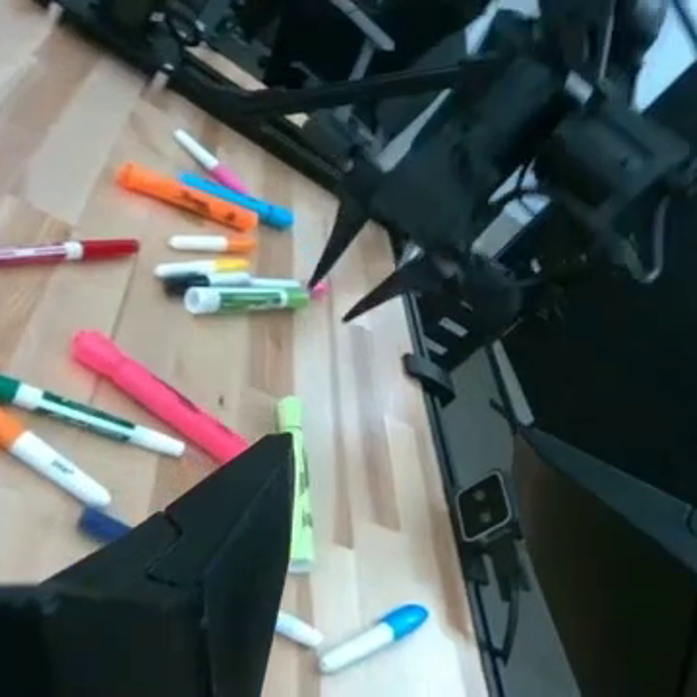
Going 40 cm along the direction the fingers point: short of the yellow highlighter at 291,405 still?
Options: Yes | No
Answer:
No
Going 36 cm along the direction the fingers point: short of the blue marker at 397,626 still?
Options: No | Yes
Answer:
No
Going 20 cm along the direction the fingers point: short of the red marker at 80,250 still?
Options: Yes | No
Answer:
Yes
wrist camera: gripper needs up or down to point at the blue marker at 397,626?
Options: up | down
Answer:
down
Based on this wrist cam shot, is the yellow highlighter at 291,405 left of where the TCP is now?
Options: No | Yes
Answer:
Yes
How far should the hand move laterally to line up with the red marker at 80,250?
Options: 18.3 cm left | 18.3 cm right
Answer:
18.3 cm left
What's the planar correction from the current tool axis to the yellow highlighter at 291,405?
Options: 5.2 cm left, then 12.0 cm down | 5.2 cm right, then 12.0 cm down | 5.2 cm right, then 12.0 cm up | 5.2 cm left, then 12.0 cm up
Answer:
5.2 cm left, then 12.0 cm down
